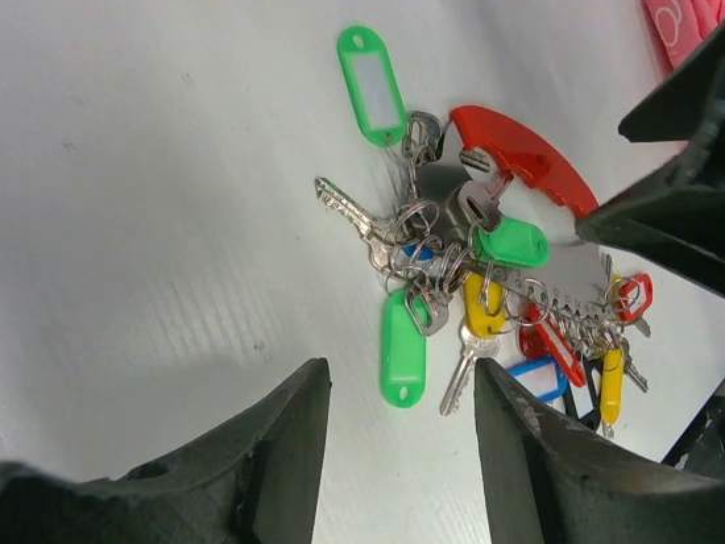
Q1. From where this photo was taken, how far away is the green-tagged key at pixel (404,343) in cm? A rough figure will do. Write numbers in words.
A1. Twenty-one centimetres

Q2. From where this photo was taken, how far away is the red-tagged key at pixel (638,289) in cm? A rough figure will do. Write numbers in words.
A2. Thirty-two centimetres

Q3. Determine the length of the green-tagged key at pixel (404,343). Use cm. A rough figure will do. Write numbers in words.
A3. Five centimetres

